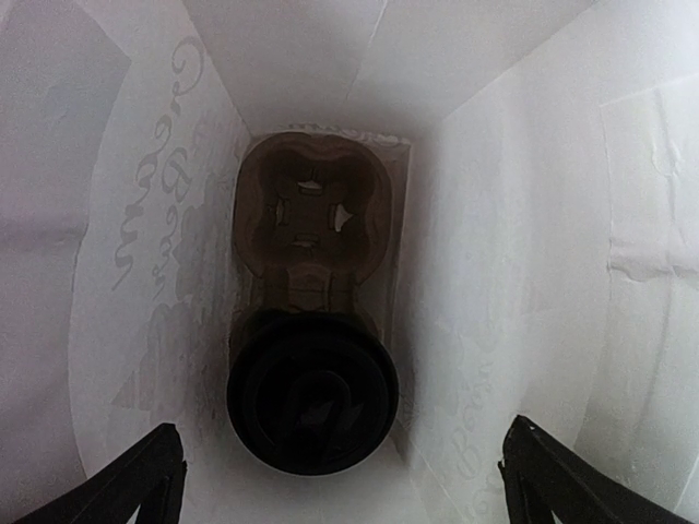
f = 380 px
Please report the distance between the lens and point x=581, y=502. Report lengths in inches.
2.2 in
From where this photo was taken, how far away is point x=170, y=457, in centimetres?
8.5 cm
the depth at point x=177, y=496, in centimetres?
8.4 cm
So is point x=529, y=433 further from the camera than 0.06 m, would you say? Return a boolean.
True
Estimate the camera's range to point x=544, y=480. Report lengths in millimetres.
70 mm
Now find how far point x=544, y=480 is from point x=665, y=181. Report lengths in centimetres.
7.9 cm
